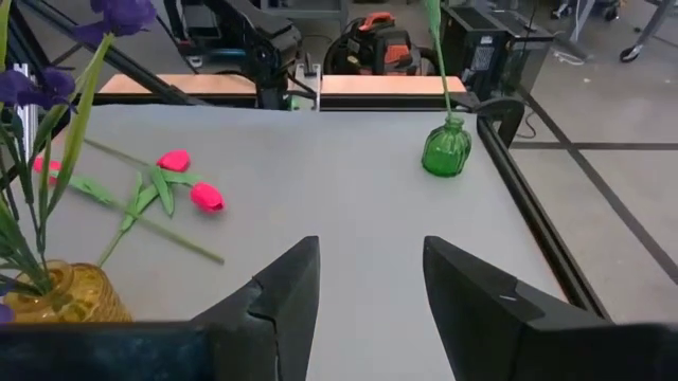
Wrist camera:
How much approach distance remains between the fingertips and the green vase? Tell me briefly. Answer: 388 millimeters ahead.
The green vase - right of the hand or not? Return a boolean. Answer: True
